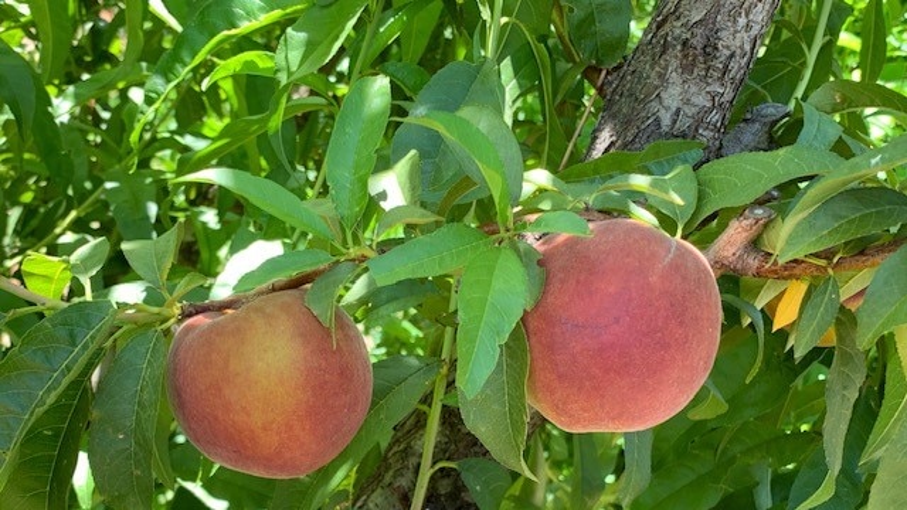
Say the depth of point 695,51.

Approximately 858 mm.

So how far away from us is the green leaf seen at 265,197 in this picture?

Its depth is about 689 mm.

Range to the ripe peach seen at 620,327?

Roughly 666 mm from the viewpoint.

Distance of point 550,391 from the lens?

I'd say 685 mm.

I need to know which of point 686,99 and point 610,339 is farther from the camera.

It's point 686,99.

